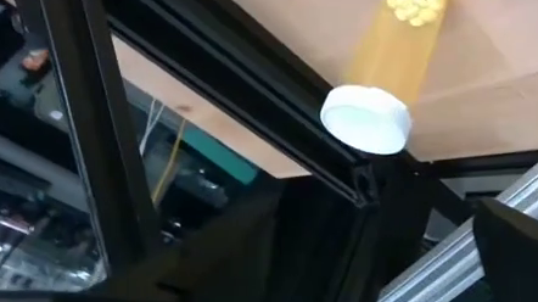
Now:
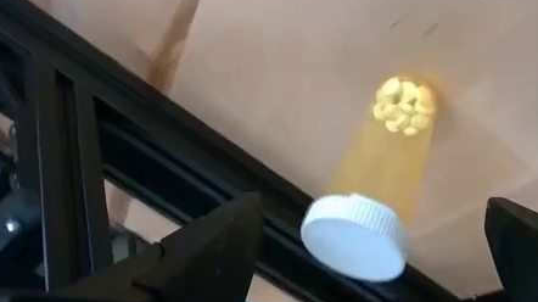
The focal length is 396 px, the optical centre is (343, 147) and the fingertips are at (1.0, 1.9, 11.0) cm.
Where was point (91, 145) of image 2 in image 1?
out of view
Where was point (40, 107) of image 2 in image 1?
out of view
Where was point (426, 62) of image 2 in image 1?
out of view
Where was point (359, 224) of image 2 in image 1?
[375, 114]
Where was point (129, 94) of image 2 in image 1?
out of view
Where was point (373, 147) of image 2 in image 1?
[384, 34]
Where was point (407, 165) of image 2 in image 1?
[412, 55]
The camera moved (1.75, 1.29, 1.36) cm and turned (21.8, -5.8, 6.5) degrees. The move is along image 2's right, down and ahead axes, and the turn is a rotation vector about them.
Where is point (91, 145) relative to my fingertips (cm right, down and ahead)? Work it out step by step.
In image 1: out of view, so can't triangulate
Depth: about 16.1 cm
Right of the camera: about -10.4 cm
Down from the camera: about -0.1 cm
Offset = (right, down, depth) - fingertips = (-10.4, -0.1, 16.1) - (1.0, 1.9, 11.0) = (-11.4, -2.0, 5.1) cm
Between the fingers? no
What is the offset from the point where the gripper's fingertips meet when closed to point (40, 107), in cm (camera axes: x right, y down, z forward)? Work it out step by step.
In image 1: out of view, so can't triangulate
Depth: about 15.5 cm
Right of the camera = (x - centre x) * depth / focal length = (40 - 343) * 15.5 / 396 = -11.9 cm
Down from the camera = (y - centre y) * depth / focal length = (107 - 147) * 15.5 / 396 = -1.6 cm
Offset = (right, down, depth) - fingertips = (-11.9, -1.6, 15.5) - (1.0, 1.9, 11.0) = (-12.9, -3.5, 4.5) cm
Between the fingers? no
